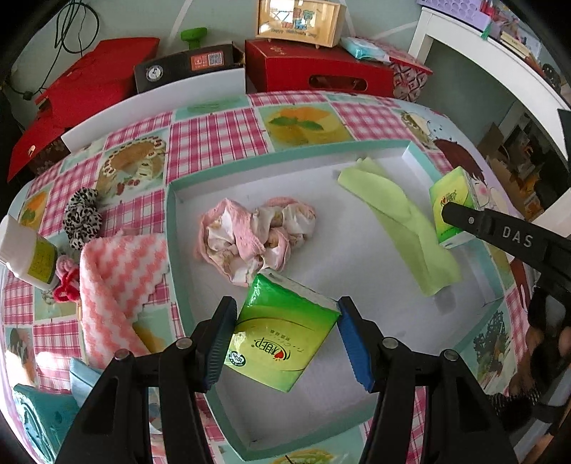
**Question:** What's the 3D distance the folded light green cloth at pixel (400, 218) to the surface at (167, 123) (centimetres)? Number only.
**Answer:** 32.6

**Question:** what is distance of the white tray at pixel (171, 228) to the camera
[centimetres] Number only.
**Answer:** 15.9

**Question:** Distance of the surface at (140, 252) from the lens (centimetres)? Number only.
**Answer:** 15.4

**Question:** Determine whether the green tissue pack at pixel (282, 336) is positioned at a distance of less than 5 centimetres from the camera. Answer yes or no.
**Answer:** No

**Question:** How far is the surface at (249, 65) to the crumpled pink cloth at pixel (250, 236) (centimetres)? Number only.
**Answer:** 49.0

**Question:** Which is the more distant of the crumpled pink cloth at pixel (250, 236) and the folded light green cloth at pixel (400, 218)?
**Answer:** folded light green cloth

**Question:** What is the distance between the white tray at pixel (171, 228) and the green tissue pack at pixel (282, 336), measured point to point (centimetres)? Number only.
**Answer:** 12.1

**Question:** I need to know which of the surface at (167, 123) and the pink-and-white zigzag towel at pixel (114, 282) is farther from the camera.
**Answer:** surface at (167, 123)

